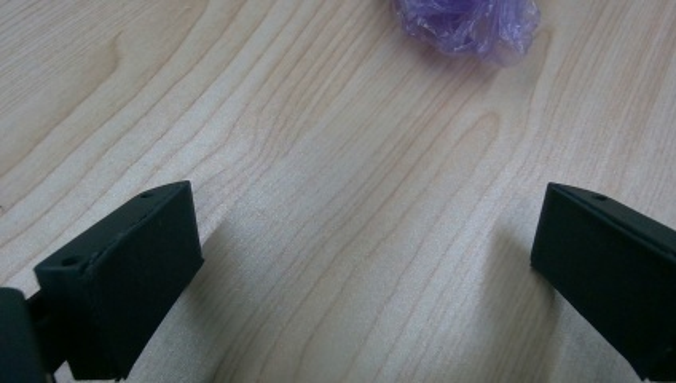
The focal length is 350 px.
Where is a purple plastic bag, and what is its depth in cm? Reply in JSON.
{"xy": [485, 27], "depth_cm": 11.5}
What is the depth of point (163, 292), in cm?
7.0
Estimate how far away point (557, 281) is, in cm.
8.0
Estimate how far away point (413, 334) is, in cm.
9.0
